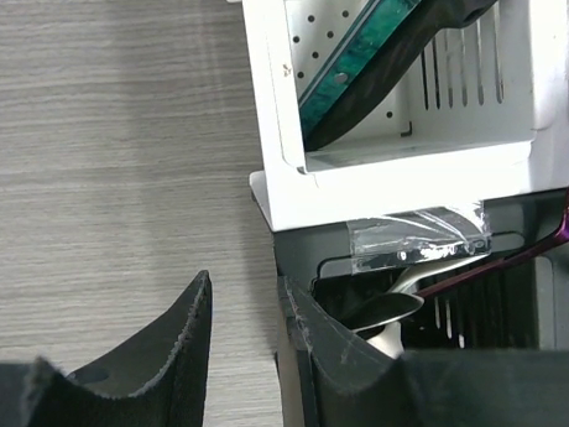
What's the z-distance of the spot at 245,317 from the camera in millimeters? Roughly is fine. Use a full sentence.
Answer:
The estimated depth of the spot at 245,317 from the camera is 288 millimetres.
How much distance separates the camera from the spot at 82,317 in millimeters? Roughly is fine. Use a full sentence.
Answer:
The spot at 82,317 lies at roughly 276 millimetres from the camera.
The spot at 245,317 to the spot at 36,51, how far in millimeters? Roughly is fine. Use a full sentence.
Answer:
In the real scene, the spot at 245,317 and the spot at 36,51 are separated by 187 millimetres, point to point.
How far does the camera sit from the spot at 186,175 in millimeters? Roughly is fine. Use a full sentence.
Answer:
Relative to the camera, the spot at 186,175 sits at a depth of 271 millimetres.
Depth-wise, the spot at 36,51 or the spot at 483,90: which comes first? Use a full sentence.
Answer:
From the camera's viewpoint, the closer of the spot at 36,51 and the spot at 483,90 is the spot at 483,90.
How far does the camera sit from the spot at 187,196 in millimeters? Roughly is fine. Use a full sentence.
Answer:
The camera sees the spot at 187,196 at a depth of 273 millimetres.
Say the depth of the spot at 370,265. [millimeters] Roughly is fine. Use a full sentence.
Answer:
From where the picture was taken, the spot at 370,265 is about 156 millimetres away.
